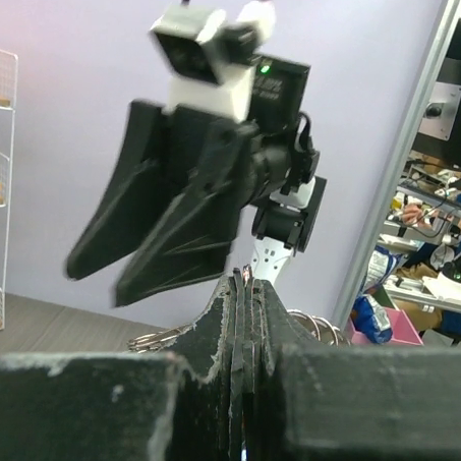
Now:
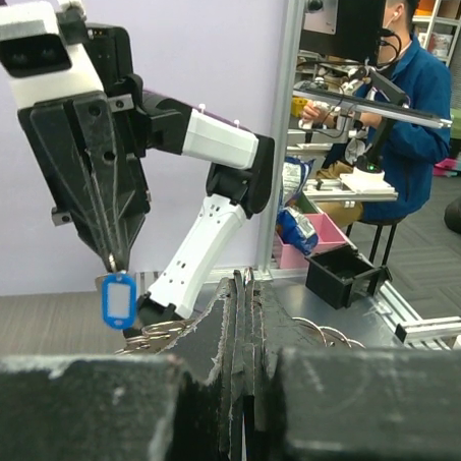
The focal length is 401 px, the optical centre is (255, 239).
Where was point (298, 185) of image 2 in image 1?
[382, 276]
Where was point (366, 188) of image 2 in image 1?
[449, 297]
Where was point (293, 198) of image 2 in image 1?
[373, 288]
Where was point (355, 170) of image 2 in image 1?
[440, 276]
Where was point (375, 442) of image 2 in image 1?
on the gripper
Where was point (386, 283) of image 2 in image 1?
hidden
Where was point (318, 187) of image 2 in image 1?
[397, 284]
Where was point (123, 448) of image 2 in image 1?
on the gripper
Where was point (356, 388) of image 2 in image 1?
on the gripper
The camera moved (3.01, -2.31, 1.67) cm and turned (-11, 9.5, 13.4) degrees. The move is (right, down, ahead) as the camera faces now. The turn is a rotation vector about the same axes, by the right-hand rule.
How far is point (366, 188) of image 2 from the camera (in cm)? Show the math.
In image 1: (449, 297)
Lens distortion: small
With the camera's turn undone = (449, 297) rotated by (11, -9.5, -13.4) degrees = (372, 183)
Parallax in x = 372 - 366 = 6 px, too small to triangulate
Depth: about 142.9 cm
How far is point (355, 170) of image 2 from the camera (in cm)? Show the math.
In image 1: (440, 276)
Lens distortion: small
With the camera's turn undone = (440, 276) rotated by (11, -9.5, -13.4) degrees = (361, 165)
Parallax in x = 361 - 355 = 6 px, too small to triangulate
Depth: about 148.8 cm
